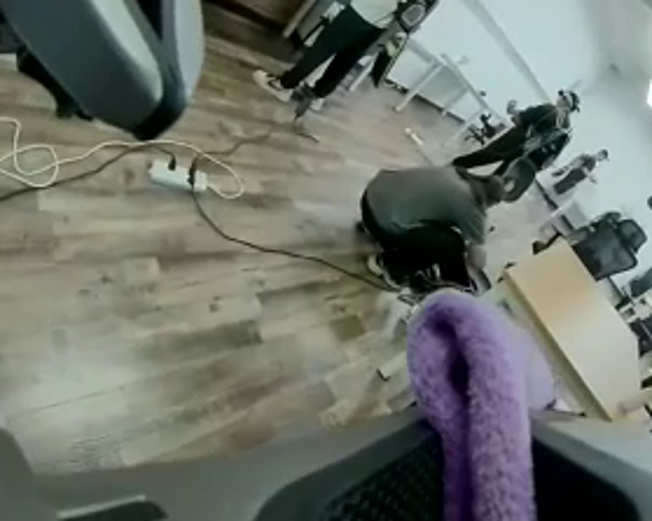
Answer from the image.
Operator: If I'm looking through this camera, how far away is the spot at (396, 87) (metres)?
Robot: 3.88 m
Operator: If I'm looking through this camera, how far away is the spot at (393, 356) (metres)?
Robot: 1.58 m
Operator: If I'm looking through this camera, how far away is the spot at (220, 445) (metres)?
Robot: 1.03 m
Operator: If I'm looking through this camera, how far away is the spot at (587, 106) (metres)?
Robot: 3.74 m
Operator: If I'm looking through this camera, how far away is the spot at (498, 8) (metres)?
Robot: 2.97 m
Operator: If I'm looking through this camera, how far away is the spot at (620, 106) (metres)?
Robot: 3.35 m
